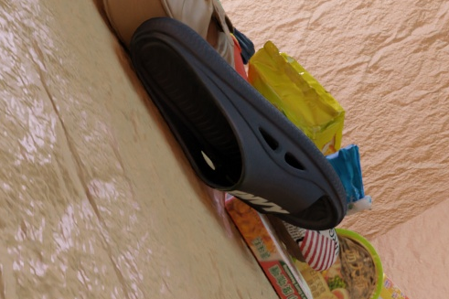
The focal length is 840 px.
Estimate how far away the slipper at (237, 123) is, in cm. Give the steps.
Edges: (132, 35), (335, 227)
True size across the view ≈ 26.2 cm
Size in pixels = √((335 − 132)² + (227 − 35)²) = 279 px
Distance = focal length × true size ÷ size in pixels = 840 × 26.2 ÷ 279 = 78.9 cm
